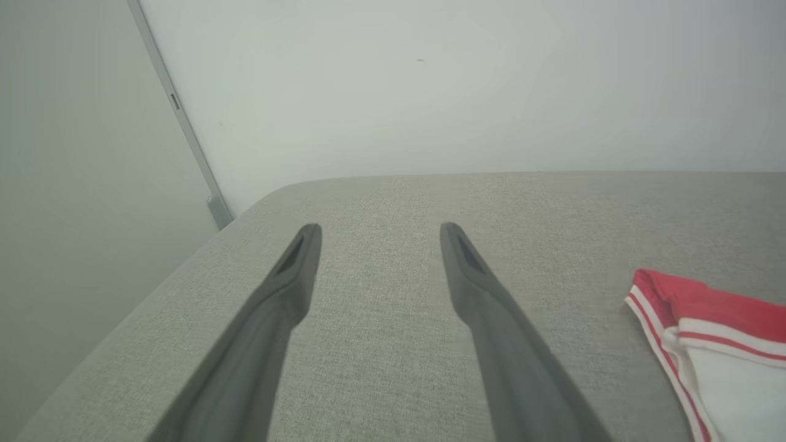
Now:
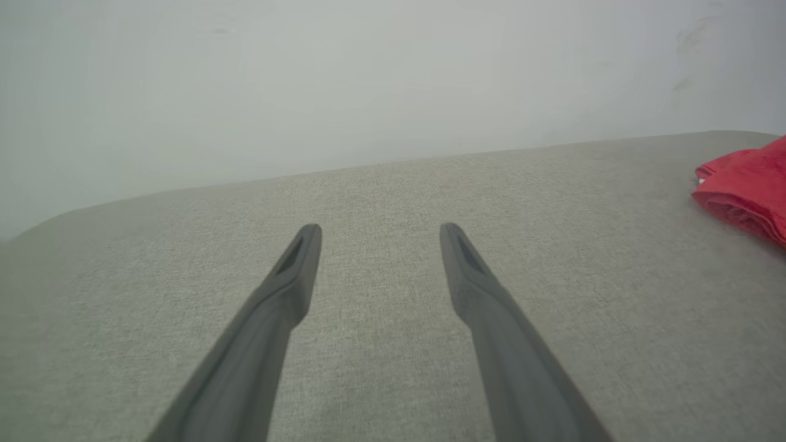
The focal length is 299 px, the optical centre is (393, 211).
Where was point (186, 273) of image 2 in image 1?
[414, 225]
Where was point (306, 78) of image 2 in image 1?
[477, 95]
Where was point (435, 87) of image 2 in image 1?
[595, 105]
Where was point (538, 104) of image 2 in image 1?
[707, 125]
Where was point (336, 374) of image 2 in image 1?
[536, 293]
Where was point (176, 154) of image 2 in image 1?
[366, 149]
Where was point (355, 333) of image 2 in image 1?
[545, 274]
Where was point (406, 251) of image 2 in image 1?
[578, 232]
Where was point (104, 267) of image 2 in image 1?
[356, 215]
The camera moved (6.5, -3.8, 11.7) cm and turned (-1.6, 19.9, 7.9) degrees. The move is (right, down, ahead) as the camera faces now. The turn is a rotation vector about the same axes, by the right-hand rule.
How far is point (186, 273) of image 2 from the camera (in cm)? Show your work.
In image 1: (414, 225)
Lens distortion: small
Without the rotation = (414, 225) rotated by (1.6, -19.9, -7.9) degrees = (310, 221)
Disparity in x = 310 - 186 = 124 px
Pixels from centre = 310 - 393 = -83 px
Depth = (focal length * move right - pixels from centre * move ahead) / disparity = (299 * 6.5 - (-83) * 11.7) / 124 = (1943.5 - (-971.1)) / 124 = 2914.6 / 124 = 23.5 cm
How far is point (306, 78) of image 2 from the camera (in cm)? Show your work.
In image 1: (477, 95)
Lens distortion: small
Without the rotation = (477, 95) rotated by (1.6, -19.9, -7.9) degrees = (355, 85)
Disparity in x = 355 - 306 = 49 px
Pixels from centre = 355 - 393 = -38 px
Depth = (focal length * move right - pixels from centre * move ahead) / disparity = (299 * 6.5 - (-38) * 11.7) / 49 = (1943.5 - (-444.6)) / 49 = 2388.1 / 49 = 48.7 cm
